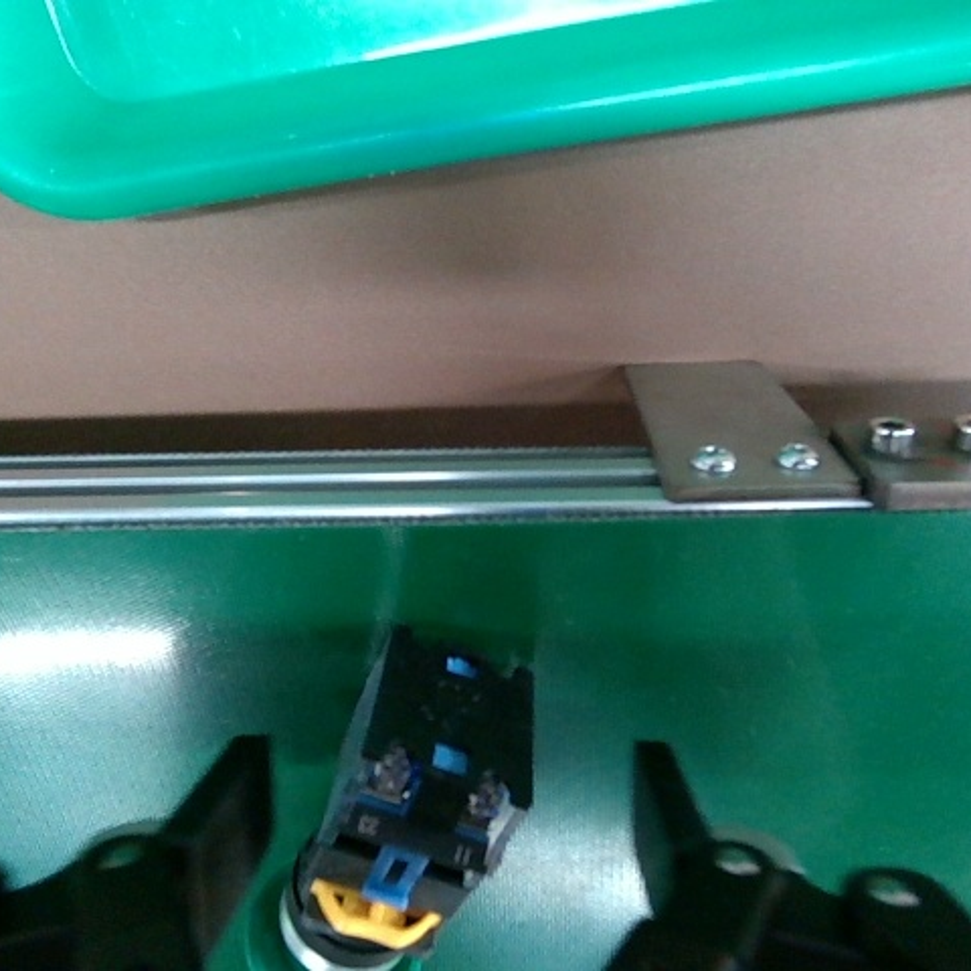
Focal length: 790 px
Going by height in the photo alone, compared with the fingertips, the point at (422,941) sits lower.
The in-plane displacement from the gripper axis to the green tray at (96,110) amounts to 7.9 centimeters to the left and 14.1 centimeters up.
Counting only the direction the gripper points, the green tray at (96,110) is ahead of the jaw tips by 2.2 centimeters.
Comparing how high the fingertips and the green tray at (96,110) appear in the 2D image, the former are lower.
